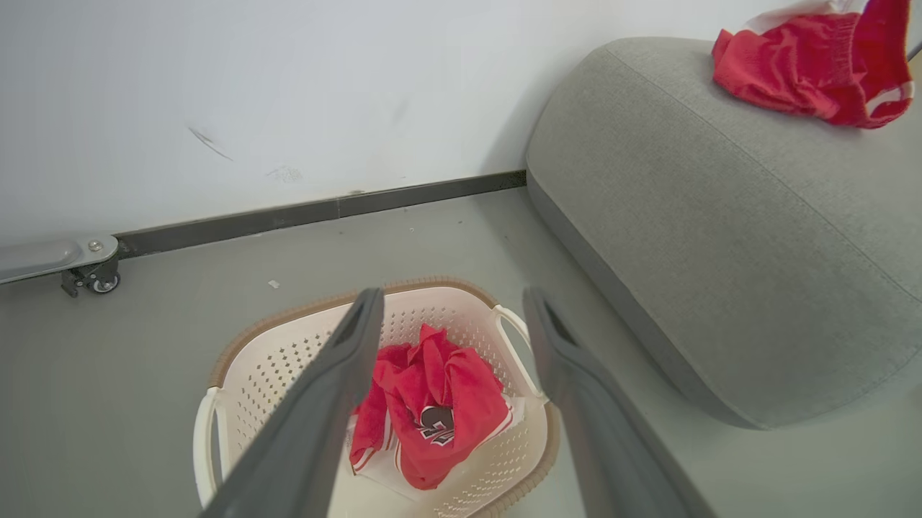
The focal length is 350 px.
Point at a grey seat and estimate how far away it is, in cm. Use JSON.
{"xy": [706, 216], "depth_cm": 40.4}
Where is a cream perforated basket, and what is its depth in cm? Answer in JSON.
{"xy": [274, 360], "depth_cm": 36.5}
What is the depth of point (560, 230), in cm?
65.8
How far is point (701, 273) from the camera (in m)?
0.42
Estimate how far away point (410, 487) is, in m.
0.39
